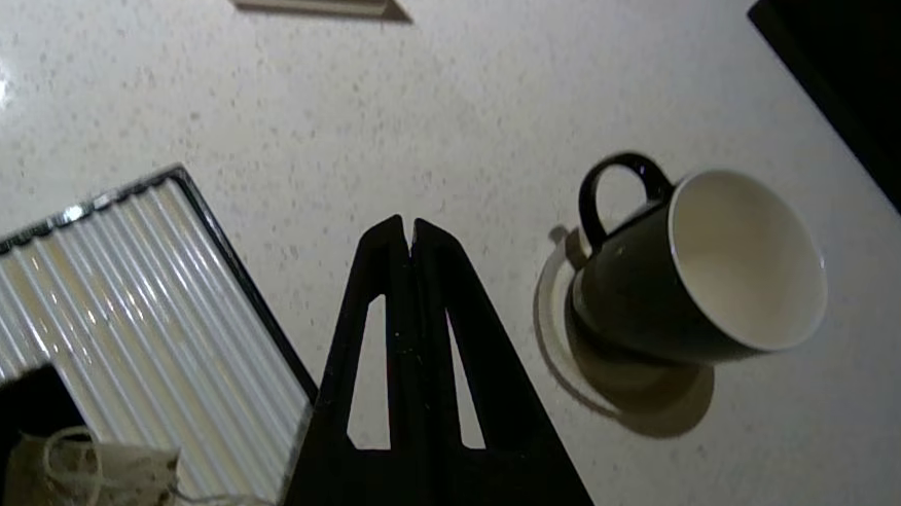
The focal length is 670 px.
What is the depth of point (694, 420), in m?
0.380
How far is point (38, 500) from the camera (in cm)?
14.0
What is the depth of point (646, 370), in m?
0.380
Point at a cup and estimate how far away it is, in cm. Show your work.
Pixel: (681, 311)
Opposite edges: (691, 363), (710, 169)
Span in pixels = sqrt((710 - 691)^2 + (363 - 169)^2) = 195 px
Physical span ≈ 9.2 cm
Depth = focal length * physical span / span in pixels = 670 * 9.2 / 195 = 31.6 cm
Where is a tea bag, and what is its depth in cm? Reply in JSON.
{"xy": [91, 491], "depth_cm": 13.7}
